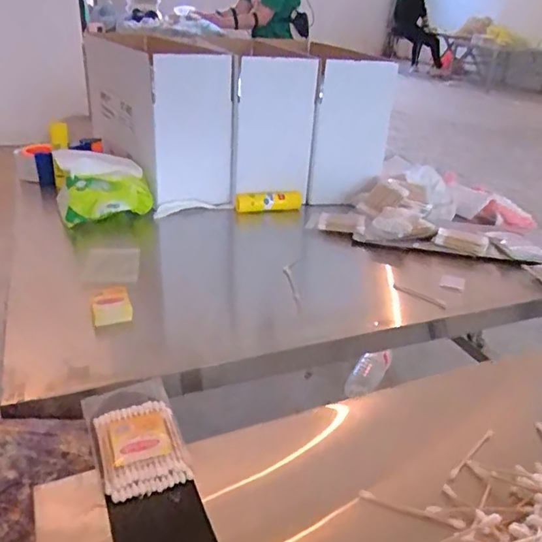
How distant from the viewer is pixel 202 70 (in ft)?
2.81

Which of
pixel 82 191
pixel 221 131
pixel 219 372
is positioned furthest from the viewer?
pixel 221 131

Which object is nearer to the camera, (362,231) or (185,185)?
(362,231)

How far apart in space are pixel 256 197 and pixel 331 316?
23.9 cm

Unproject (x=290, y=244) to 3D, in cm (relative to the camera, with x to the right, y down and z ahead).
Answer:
(3.4, -4.5, 88.8)

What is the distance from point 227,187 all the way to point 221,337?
31.1cm

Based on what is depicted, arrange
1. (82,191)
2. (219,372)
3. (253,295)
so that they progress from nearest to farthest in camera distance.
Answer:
(219,372)
(82,191)
(253,295)

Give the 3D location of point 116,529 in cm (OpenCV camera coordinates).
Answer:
(-9.9, 16.6, 33.6)

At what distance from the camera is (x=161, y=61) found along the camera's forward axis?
35.39 inches

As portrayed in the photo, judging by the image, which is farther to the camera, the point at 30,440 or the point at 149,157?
the point at 149,157

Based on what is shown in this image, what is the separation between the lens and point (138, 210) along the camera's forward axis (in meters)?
0.82

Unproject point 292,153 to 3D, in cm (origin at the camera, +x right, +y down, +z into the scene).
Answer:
(4.1, -22.6, 100.8)

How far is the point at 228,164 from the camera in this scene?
895 mm

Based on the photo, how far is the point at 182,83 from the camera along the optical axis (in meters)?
0.89

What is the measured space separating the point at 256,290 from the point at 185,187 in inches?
9.08

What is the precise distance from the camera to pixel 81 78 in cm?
245.0

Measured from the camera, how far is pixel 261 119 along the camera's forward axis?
3.366ft

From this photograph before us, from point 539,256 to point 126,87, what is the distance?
28.06 inches

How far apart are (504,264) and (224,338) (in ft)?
1.74

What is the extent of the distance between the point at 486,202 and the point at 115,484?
29.74 inches

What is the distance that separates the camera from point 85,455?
0.43 meters

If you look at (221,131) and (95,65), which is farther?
(95,65)

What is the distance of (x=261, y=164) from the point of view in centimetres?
108.8
